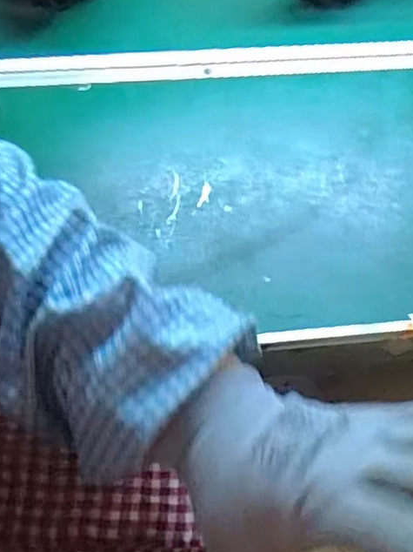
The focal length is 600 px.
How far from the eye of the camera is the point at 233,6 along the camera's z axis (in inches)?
30.78

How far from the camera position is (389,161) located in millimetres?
614

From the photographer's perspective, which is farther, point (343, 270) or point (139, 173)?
point (139, 173)

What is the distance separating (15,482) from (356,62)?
57.1 centimetres

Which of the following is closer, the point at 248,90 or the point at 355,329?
the point at 355,329

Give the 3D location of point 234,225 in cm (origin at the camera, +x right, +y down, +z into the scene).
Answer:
(2.9, -5.1, 59.6)

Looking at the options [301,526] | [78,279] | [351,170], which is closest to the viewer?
[301,526]

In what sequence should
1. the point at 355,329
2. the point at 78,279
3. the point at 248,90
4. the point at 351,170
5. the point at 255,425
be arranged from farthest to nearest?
the point at 248,90 > the point at 351,170 > the point at 355,329 > the point at 78,279 > the point at 255,425

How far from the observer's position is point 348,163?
613 millimetres

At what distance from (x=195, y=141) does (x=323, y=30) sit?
0.280 metres

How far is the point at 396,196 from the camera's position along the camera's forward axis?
1.947 ft

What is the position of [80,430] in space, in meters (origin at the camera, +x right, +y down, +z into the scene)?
(-0.059, 0.073, 0.304)

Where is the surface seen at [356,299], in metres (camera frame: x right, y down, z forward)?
(0.141, 0.022, 0.551)

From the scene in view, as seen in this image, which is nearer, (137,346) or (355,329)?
(137,346)

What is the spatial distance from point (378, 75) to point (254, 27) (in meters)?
0.195

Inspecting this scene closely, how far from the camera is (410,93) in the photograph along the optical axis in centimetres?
65.7

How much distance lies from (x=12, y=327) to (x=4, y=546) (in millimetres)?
143

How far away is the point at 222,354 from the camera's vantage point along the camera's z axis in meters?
0.291

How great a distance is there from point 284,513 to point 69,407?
0.382 ft

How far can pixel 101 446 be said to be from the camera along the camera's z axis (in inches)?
11.71

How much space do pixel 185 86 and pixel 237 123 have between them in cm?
8.1

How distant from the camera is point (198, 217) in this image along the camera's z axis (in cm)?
60.0

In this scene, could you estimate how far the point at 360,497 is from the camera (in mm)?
234
